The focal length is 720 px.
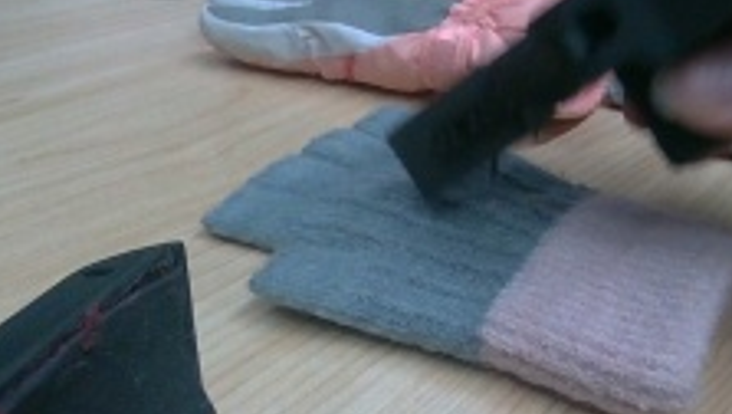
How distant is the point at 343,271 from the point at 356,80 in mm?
151

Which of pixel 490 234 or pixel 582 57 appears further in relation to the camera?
pixel 490 234

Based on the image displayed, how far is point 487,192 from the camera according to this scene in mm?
219

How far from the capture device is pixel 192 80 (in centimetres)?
34.9

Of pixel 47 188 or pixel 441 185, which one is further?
pixel 47 188

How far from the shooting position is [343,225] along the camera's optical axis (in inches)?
8.40

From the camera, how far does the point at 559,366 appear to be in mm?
164

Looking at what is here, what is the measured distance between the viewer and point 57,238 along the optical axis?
0.239 meters

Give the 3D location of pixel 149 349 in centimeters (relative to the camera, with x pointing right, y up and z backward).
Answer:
(-2.5, -1.7, -8.7)

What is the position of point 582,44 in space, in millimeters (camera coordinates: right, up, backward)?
(47, 35, -151)

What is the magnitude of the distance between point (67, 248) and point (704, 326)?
188mm

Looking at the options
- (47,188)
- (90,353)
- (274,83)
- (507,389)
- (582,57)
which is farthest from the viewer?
(274,83)

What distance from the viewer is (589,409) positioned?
165mm

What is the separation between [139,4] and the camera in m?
0.450

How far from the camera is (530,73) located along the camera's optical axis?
16.9cm

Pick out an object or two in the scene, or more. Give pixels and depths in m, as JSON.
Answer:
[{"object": "grey-and-pink knit glove", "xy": [484, 267], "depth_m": 0.190}]

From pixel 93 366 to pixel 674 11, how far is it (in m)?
0.125

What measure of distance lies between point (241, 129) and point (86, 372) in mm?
233
